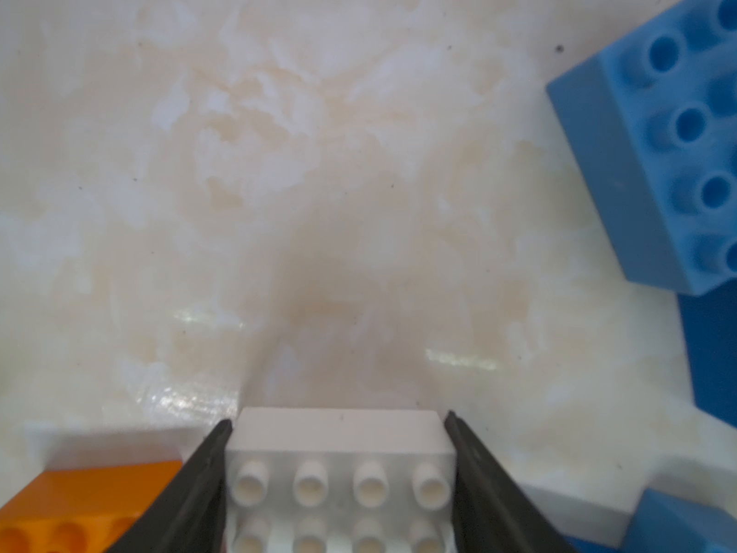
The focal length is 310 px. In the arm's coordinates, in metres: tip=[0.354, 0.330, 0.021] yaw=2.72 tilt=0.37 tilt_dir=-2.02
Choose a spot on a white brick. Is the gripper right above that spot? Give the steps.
White brick: at (339, 460)
Where the gripper would land: (341, 444)
Offset right in the picture ≈ -0.001 m
Offset up in the picture ≈ 0.009 m, ignoring height (the point only appears below the landing spot because of the viewpoint)
Picture right, in the arm's axes = (cos(yaw), sin(yaw)) = (cos(2.72), sin(2.72)) = (-0.912, 0.409)
Picture up, in the arm's axes = (-sin(yaw), cos(yaw)) = (-0.409, -0.912)
Move = offset right × picture right + offset up × picture up = -0.001 × (-0.912, 0.409) + 0.009 × (-0.409, -0.912) = (-0.003, -0.009) m
Goal = tip + move = (0.354, 0.330) + (-0.003, -0.009) = (0.351, 0.321) m
Distance to move = √((-0.003)² + (-0.009)²) = 0.009 m
Lined up (within 0.02 m)? 0.009 < 0.02, so yes
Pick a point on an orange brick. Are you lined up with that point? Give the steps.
Orange brick: at (84, 507)
Where the gripper would land: (341, 444)
Offset right in the picture ≈ -0.073 m
Offset up in the picture ≈ -0.012 m
Picture right, in the arm's axes = (cos(yaw), sin(yaw)) = (cos(2.72), sin(2.72)) = (-0.912, 0.409)
Picture up, in the arm's axes = (-sin(yaw), cos(yaw)) = (-0.409, -0.912)
Move = offset right × picture right + offset up × picture up = -0.073 × (-0.912, 0.409) + (-0.012) × (-0.409, -0.912) = (0.071, -0.019) m
Goal = tip + move = (0.354, 0.330) + (0.071, -0.019) = (0.425, 0.311) m
Distance to move = √(0.071² + (-0.019)²) = 0.073 m
Lined up (within 0.02 m)? 0.073 ≥ 0.02, so no
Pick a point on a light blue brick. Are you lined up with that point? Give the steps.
Light blue brick: at (681, 154)
Where the gripper would land: (341, 444)
Offset right in the picture ≈ 0.084 m
Offset up in the picture ≈ 0.079 m
Picture right, in the arm's axes = (cos(yaw), sin(yaw)) = (cos(2.72), sin(2.72)) = (-0.912, 0.409)
Picture up, in the arm's axes = (-sin(yaw), cos(yaw)) = (-0.409, -0.912)
Move = offset right × picture right + offset up × picture up = 0.084 × (-0.912, 0.409) + 0.079 × (-0.409, -0.912) = (-0.109, -0.038) m
Goal = tip + move = (0.354, 0.330) + (-0.109, -0.038) = (0.245, 0.292) m
Distance to move = √((-0.109)² + (-0.038)²) = 0.115 m
Lined up (within 0.02 m)? 0.115 ≥ 0.02, so no
